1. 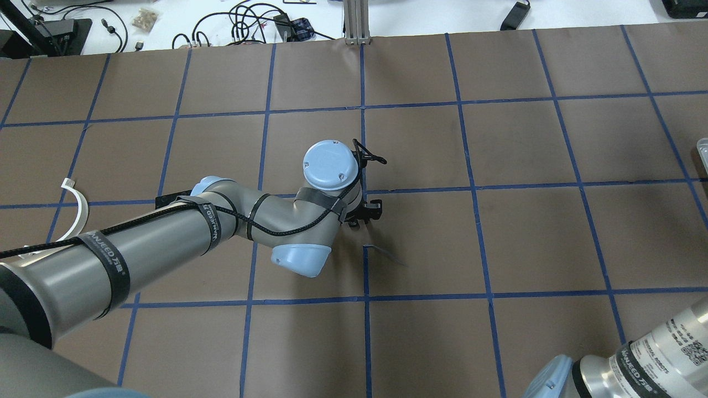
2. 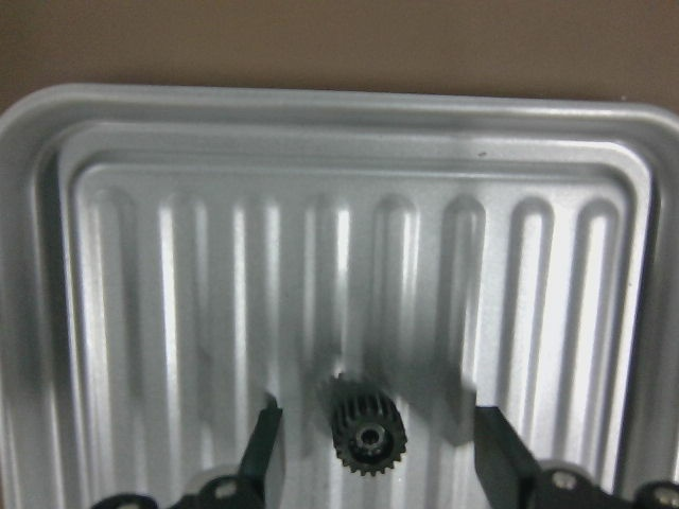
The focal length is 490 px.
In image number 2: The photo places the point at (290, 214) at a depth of 14.3 cm.
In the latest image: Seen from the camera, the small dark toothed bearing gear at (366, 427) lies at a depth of 14.6 cm.
